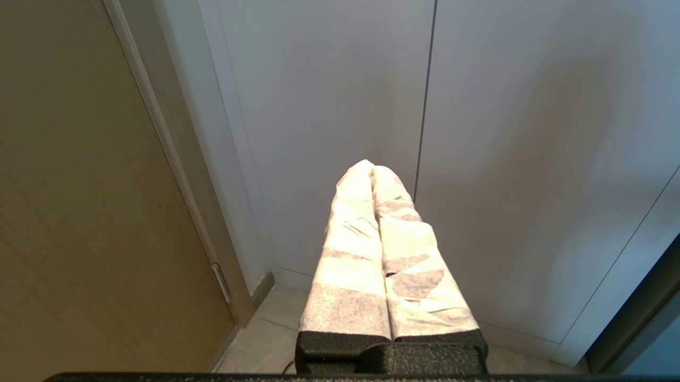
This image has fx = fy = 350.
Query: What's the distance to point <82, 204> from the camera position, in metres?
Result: 0.612 m from the camera.
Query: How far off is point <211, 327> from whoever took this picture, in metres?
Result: Estimated at 1.067 m.
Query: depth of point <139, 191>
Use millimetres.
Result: Somewhere near 726 mm.
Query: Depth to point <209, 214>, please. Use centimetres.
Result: Roughly 93.9 cm from the viewpoint.
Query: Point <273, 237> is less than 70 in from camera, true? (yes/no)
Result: yes
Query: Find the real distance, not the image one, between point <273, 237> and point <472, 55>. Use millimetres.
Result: Estimated: 842 mm.
